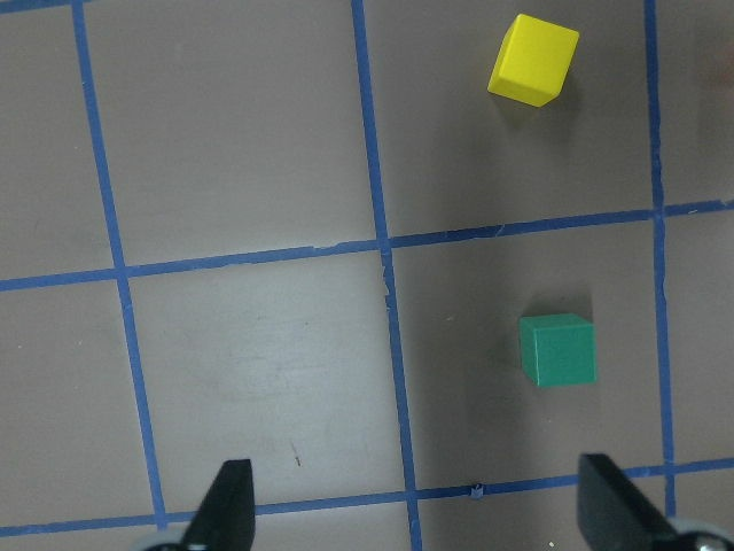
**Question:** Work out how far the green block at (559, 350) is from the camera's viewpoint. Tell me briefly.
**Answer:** About 425 mm from the camera.

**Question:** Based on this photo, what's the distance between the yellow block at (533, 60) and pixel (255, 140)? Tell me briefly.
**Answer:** About 235 mm apart.

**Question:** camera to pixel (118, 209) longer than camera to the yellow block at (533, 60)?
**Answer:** yes

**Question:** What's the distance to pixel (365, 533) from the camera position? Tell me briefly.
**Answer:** Around 503 mm.

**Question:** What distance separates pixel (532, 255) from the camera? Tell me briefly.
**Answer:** Approximately 469 mm.

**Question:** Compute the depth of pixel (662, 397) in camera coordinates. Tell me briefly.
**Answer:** I'd say 482 mm.

